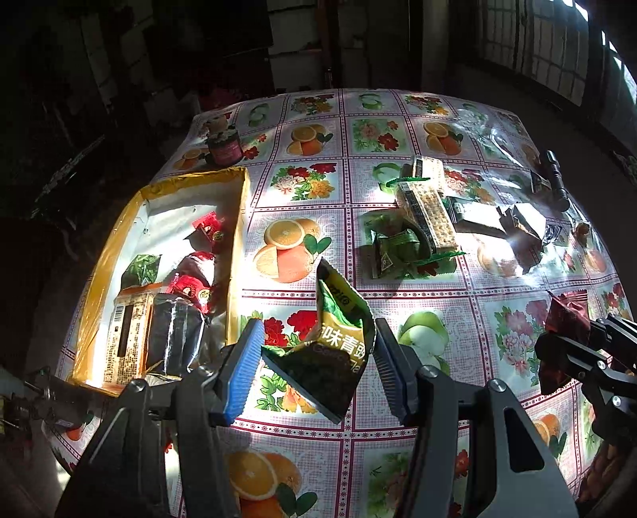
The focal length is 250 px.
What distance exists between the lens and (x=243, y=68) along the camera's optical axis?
1.675 meters

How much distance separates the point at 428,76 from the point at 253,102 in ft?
5.733

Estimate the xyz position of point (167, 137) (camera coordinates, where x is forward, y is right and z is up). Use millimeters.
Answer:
(1794, -1421, 1194)

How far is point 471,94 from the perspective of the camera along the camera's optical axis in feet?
3.917

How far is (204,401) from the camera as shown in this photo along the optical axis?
5.9cm

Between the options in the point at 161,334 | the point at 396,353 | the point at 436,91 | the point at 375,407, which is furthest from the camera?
the point at 436,91

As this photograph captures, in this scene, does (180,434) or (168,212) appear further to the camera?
(168,212)

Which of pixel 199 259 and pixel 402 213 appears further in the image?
pixel 402 213

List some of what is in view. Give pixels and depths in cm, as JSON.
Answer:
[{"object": "green snack packet", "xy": [333, 343], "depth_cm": 9.8}, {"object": "flowered tablecloth", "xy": [438, 315], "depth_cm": 19.5}]

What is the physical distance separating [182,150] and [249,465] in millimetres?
582

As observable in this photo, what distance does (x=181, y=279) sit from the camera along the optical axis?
221 mm

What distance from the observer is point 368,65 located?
1.577 m

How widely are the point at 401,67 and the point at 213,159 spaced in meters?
2.026

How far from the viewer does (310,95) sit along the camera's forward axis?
0.455m

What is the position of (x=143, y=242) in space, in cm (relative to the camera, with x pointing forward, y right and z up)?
(28.4, -24.4, 2.9)

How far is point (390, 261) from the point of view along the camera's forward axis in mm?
217

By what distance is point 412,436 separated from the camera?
0.448ft

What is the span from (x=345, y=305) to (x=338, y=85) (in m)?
2.285
